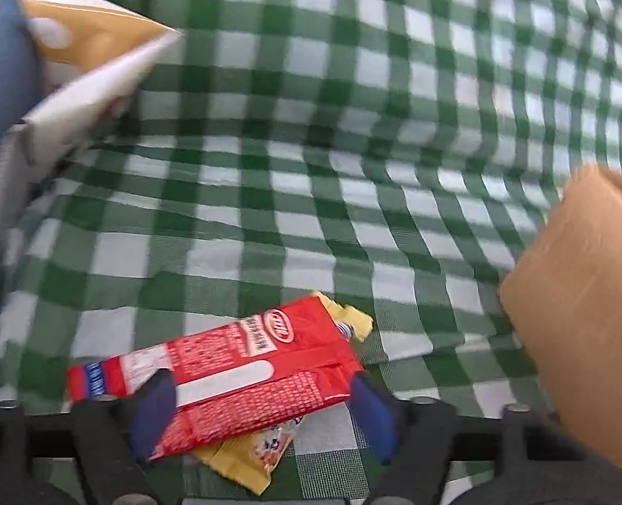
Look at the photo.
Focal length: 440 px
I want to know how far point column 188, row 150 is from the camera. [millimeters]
376

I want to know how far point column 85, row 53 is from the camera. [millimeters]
240

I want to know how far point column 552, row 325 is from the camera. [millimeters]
267

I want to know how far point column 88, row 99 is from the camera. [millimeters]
218

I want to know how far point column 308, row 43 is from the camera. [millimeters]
337

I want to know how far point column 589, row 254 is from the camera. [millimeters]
240

